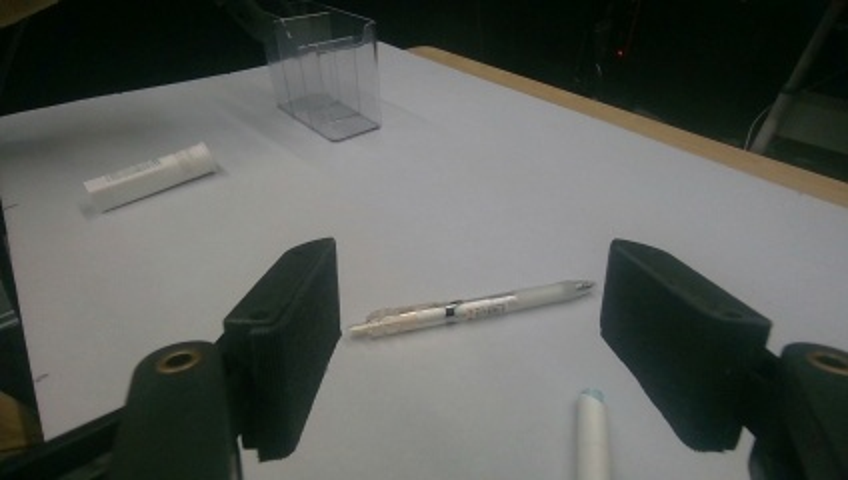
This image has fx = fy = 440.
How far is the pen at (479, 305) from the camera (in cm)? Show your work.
Actual size ≈ 14.4 cm
Opposite edges: (352, 327), (590, 287)
Apparent size = sqrt((590 - 352)^2 + (327 - 287)^2) = 241 px
Depth = focal length * actual size / apparent size = 440 * 14.4 / 241 = 26.3 cm
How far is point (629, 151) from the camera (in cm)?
41.8
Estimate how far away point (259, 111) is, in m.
0.483
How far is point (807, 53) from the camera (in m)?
1.264
